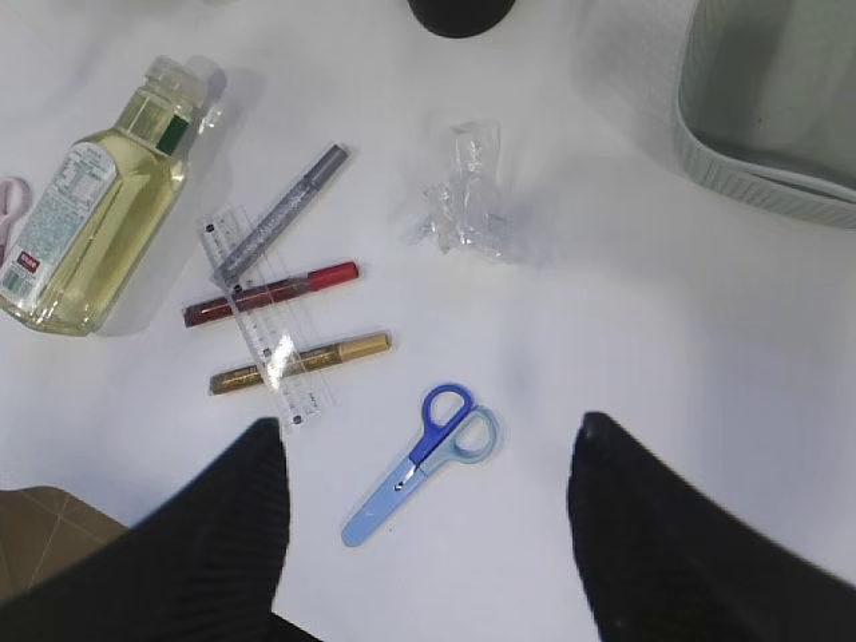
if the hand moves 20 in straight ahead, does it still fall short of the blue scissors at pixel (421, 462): no
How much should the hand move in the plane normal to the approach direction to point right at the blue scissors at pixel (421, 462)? right: 0.1 in, down: 7.7 in
